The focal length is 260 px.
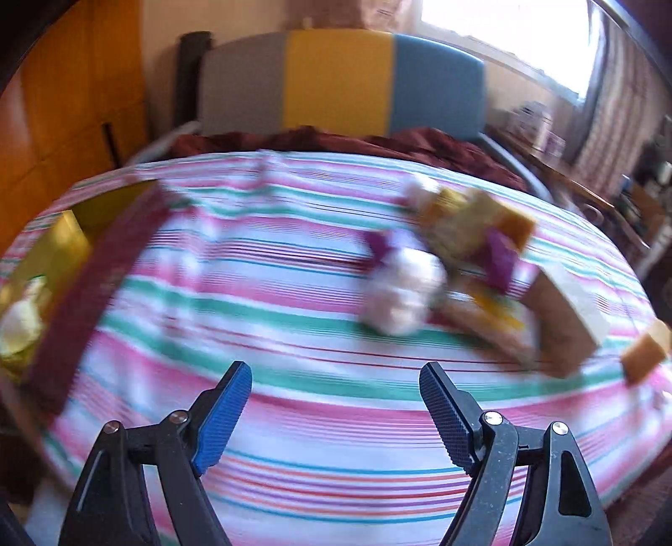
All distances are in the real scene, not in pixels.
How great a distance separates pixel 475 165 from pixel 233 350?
697 millimetres

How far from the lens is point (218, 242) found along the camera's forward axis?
0.772 ft

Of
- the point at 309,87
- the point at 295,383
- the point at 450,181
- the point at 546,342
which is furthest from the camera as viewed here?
the point at 309,87

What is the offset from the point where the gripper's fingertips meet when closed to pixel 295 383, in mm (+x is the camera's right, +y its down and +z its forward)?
(-25, 18, 21)

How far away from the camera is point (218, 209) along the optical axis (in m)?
0.278

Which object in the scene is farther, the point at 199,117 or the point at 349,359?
the point at 199,117

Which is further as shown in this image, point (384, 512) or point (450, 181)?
point (450, 181)

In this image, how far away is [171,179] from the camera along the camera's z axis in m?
0.346

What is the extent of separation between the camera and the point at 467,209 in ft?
0.604

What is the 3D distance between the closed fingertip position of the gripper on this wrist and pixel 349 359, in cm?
3.6

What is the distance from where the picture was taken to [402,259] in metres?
0.174

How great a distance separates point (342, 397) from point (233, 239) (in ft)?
0.591

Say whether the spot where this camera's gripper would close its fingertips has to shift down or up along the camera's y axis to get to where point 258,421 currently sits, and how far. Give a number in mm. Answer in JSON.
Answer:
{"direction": "down", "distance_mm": 37}

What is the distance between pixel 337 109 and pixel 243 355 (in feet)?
2.945

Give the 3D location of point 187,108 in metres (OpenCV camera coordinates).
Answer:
(-0.635, -0.802, 0.773)

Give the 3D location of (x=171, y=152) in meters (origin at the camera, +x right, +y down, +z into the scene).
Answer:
(-0.385, -0.334, 0.456)

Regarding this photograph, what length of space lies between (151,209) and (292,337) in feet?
0.729

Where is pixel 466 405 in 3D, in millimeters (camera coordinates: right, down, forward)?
(46, 39, 76)

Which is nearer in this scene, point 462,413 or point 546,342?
point 462,413

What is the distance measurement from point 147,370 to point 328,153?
16.08 inches

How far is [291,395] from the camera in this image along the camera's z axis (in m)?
0.145

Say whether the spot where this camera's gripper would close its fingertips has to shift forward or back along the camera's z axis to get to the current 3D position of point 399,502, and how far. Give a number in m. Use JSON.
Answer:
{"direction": "back", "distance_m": 0.024}

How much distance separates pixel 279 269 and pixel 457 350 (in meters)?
0.155

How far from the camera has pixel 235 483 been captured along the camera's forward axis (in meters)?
0.106

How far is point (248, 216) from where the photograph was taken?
0.865 ft

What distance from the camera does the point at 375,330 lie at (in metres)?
0.180

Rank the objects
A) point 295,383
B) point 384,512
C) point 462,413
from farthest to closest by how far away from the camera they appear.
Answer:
1. point 295,383
2. point 384,512
3. point 462,413
